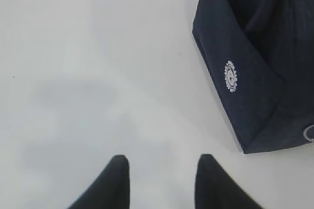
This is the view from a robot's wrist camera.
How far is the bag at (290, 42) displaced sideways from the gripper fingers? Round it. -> Right by 9 centimeters.
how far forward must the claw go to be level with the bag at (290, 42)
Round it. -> About 14 centimeters.
